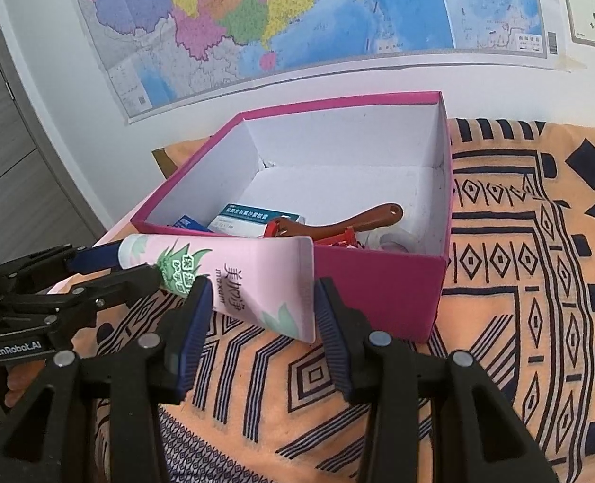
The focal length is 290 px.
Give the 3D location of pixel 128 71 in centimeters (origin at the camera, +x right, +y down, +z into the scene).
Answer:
(-38.6, -39.2, 50.8)

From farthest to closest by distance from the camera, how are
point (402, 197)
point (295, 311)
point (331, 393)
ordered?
1. point (402, 197)
2. point (331, 393)
3. point (295, 311)

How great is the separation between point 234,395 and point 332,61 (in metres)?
0.407

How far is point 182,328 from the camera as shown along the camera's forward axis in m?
0.082

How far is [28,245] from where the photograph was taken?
912 millimetres

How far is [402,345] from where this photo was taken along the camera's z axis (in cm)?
7.8

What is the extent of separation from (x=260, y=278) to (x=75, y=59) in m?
0.945

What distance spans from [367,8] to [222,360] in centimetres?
42.2

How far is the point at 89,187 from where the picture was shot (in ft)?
3.807

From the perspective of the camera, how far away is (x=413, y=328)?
19.5cm

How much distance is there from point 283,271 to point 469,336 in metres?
0.172

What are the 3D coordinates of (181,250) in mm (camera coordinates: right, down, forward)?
(-62, 6, 147)

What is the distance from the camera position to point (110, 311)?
322 mm

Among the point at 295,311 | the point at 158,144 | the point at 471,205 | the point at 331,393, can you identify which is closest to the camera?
the point at 295,311

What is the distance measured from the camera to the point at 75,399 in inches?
1.93

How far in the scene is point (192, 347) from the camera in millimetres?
79

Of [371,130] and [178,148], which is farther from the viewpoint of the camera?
[178,148]

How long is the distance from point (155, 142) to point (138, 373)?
0.741 metres

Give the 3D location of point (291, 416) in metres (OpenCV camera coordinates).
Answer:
(0.000, 0.132, 0.192)

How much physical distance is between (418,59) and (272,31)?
0.689ft

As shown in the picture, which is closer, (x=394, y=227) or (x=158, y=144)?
(x=394, y=227)

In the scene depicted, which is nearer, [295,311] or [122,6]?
[295,311]

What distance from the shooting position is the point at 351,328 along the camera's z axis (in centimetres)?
8.7
